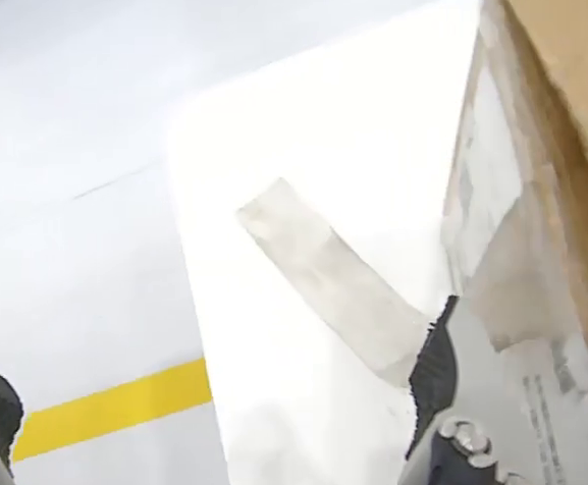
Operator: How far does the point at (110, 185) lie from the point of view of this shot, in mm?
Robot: approximately 1317 mm
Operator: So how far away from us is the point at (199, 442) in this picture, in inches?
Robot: approximately 36.1 in
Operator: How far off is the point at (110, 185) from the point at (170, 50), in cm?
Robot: approximately 53.9 cm
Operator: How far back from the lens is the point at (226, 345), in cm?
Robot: approximately 30.8 cm
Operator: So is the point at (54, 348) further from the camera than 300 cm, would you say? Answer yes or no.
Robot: no
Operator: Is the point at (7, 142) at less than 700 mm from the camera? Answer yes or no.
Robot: no
